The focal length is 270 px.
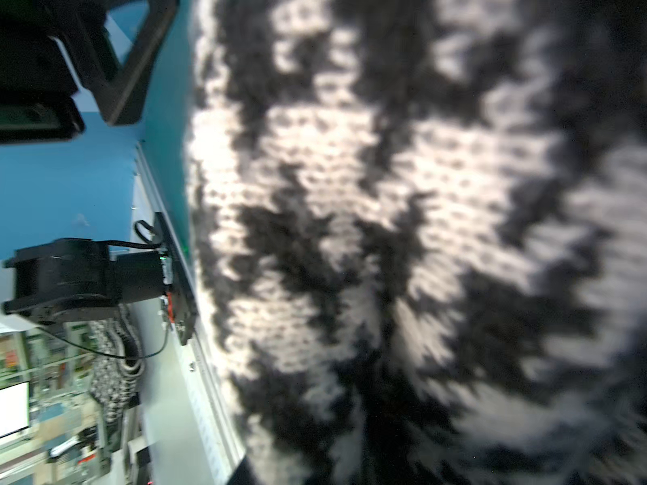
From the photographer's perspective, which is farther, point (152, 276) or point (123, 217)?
point (123, 217)

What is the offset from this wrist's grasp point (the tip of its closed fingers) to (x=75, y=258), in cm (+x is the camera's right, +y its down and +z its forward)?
(-26.8, -3.2, 19.1)

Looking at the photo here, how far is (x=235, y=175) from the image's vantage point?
53 mm

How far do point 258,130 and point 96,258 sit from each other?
0.365 m

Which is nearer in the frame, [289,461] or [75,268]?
[289,461]

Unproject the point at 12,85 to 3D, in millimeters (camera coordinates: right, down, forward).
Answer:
(-126, -59, 104)

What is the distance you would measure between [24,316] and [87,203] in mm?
394

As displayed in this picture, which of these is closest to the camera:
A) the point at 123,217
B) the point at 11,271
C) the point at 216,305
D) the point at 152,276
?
the point at 216,305

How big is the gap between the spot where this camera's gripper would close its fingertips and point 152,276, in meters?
0.337

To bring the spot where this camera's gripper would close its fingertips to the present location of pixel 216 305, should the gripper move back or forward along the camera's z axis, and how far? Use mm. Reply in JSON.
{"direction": "back", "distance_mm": 37}

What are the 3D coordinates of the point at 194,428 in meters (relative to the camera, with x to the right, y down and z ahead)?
(-0.178, 0.238, 0.375)

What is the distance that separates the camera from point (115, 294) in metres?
0.319

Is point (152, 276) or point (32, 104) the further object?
point (152, 276)

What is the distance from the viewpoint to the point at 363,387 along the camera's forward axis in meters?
0.067

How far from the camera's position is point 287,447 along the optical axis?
60mm

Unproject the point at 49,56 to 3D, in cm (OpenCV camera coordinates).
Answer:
(-11.7, -7.4, 11.0)

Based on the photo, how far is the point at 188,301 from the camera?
34.1 centimetres

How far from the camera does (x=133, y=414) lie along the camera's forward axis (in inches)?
25.11

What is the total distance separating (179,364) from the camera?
1.328 feet

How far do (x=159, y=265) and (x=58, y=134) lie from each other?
0.263 meters

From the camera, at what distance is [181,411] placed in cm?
41.8

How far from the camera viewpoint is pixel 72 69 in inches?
4.87

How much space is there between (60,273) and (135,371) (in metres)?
0.398

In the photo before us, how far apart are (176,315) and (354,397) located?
35.4 cm

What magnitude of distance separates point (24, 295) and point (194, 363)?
186mm

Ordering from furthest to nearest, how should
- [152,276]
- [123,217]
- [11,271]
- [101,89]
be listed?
[123,217] > [152,276] > [11,271] > [101,89]
